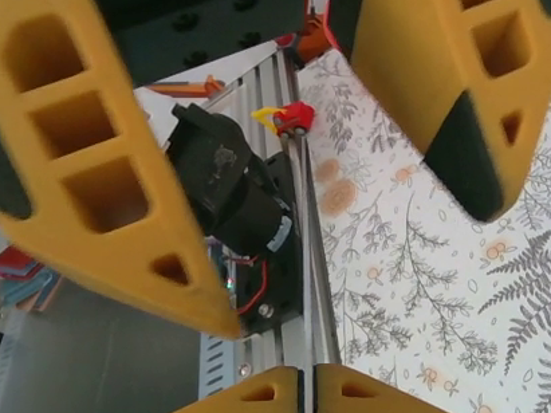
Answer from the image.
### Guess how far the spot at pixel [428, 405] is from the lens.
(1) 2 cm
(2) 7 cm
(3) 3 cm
(2)

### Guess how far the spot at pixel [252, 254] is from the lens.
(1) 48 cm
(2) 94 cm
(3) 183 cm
(1)

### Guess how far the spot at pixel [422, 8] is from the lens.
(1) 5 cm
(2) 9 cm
(2)

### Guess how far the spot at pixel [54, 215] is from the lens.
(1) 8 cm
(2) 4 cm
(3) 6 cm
(1)

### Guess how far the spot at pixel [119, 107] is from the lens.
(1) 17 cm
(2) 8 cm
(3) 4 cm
(2)

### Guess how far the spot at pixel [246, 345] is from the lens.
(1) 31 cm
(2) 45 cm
(2)

